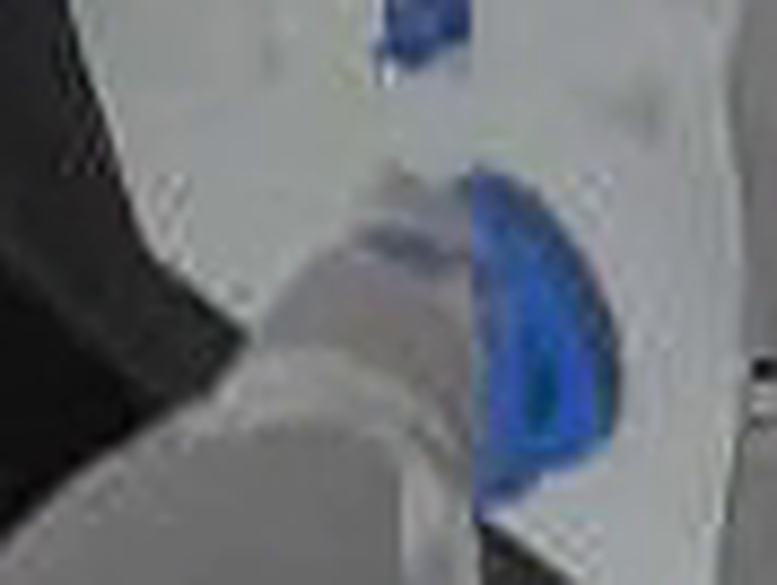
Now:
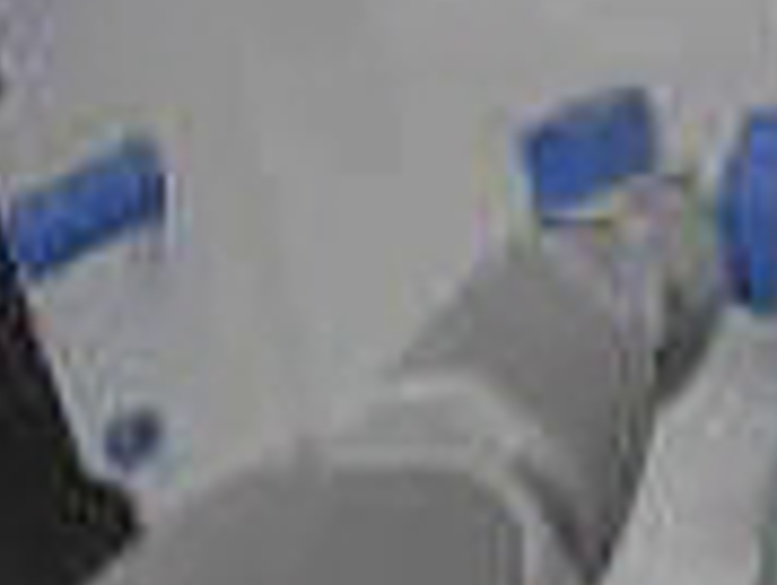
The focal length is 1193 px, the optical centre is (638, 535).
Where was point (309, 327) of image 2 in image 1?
out of view
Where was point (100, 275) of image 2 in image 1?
out of view
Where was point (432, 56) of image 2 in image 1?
out of view
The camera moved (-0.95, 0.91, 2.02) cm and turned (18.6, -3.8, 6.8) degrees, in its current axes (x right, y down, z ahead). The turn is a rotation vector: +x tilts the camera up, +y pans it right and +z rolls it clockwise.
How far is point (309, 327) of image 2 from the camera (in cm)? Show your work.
Same point in image 1: out of view, so can't triangulate
Depth by eye: about 26.0 cm
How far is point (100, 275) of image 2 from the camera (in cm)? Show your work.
Same point in image 1: out of view, so can't triangulate
Depth by eye: about 32.5 cm
